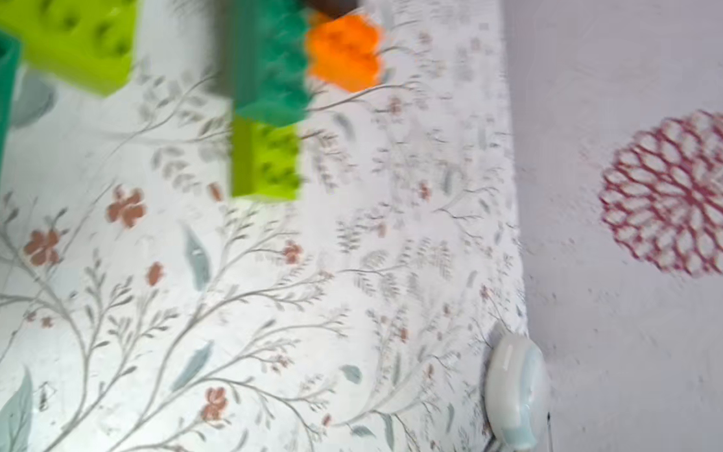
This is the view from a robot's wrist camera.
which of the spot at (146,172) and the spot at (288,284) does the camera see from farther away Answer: the spot at (288,284)
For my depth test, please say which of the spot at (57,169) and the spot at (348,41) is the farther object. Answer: the spot at (348,41)
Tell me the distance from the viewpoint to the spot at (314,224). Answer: 25.9 centimetres
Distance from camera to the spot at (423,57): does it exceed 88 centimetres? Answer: no
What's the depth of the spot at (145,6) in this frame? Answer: 16.9 centimetres
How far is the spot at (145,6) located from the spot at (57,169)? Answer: 7.7 centimetres
